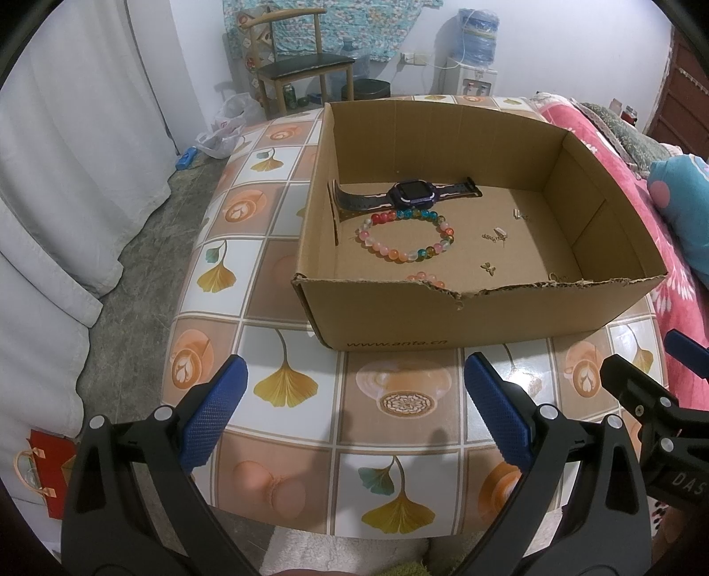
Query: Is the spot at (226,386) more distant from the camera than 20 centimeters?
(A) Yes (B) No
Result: (B) No
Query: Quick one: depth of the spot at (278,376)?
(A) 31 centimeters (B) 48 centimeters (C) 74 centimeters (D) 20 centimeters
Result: (D) 20 centimeters
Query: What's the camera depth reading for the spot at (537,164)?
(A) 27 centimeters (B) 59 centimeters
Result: (A) 27 centimeters
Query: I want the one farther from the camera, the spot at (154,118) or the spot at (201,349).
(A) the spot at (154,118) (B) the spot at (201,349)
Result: (A) the spot at (154,118)
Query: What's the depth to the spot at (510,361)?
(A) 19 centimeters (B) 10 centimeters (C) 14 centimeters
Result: (A) 19 centimeters
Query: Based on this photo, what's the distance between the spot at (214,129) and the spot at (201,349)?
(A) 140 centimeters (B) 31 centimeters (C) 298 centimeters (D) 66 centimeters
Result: (A) 140 centimeters
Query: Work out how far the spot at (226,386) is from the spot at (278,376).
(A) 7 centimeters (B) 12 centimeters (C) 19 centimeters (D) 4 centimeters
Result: (B) 12 centimeters
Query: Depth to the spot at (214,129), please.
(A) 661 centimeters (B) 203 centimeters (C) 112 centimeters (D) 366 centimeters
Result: (C) 112 centimeters
